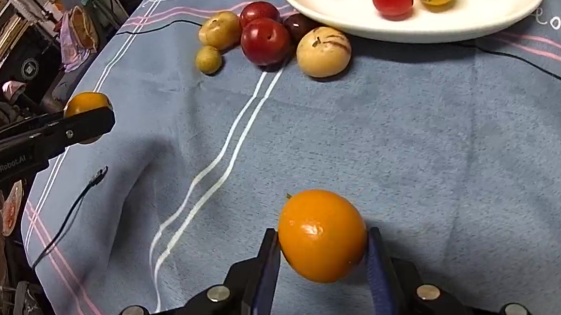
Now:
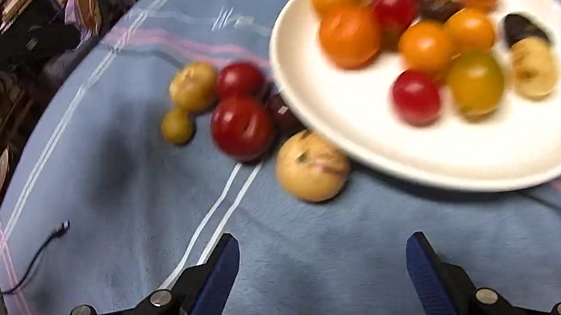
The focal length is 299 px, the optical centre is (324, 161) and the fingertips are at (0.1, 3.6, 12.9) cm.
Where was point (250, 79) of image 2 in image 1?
[267, 10]
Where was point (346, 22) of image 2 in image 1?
out of view
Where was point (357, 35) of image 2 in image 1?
out of view
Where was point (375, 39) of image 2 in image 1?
out of view
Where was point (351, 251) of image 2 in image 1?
[362, 106]
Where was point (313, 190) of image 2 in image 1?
[327, 62]
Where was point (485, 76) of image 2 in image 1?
out of view
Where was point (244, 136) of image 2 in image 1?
[269, 41]
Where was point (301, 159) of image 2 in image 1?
[315, 44]
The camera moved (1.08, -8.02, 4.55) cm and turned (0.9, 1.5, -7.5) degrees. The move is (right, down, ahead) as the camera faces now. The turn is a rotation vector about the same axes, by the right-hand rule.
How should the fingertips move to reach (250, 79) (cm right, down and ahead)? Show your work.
Match in image 1: (267, 10)
Lens distortion: too large to triangulate
Depth by eye ~ 19.4 cm
Right of the camera ~ -5.0 cm
Down from the camera ~ -5.6 cm
Offset = (right, down, depth) - fingertips = (-5.0, -5.6, 19.4) - (0.1, 3.6, 12.9) = (-5.1, -9.2, 6.5) cm
Would closing now pinch that exact spot? no
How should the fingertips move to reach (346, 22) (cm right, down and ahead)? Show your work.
Match in image 1: out of view, so can't triangulate
Depth by eye ~ 18.0 cm
Right of the camera ~ 1.4 cm
Down from the camera ~ -9.1 cm
Offset = (right, down, depth) - fingertips = (1.4, -9.1, 18.0) - (0.1, 3.6, 12.9) = (1.3, -12.7, 5.1) cm
Would closing now pinch that exact spot? no
